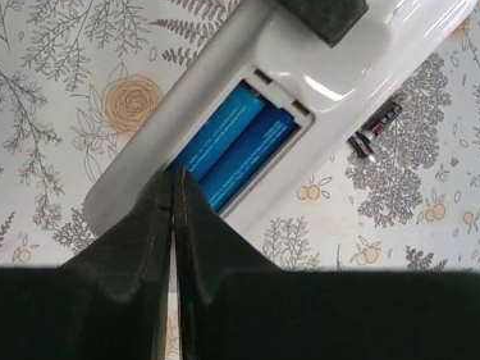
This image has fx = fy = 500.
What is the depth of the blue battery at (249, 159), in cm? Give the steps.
Real size ≈ 1.0 cm
Opposite edges: (233, 144), (259, 168)
Size in pixels = √((259 − 233)² + (168 − 144)²) = 35 px
Depth = focal length × real size ÷ size in pixels = 500 × 1.0 ÷ 35 = 14.3 cm
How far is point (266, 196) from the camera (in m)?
0.143
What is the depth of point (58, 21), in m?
0.321
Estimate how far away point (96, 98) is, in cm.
32.3
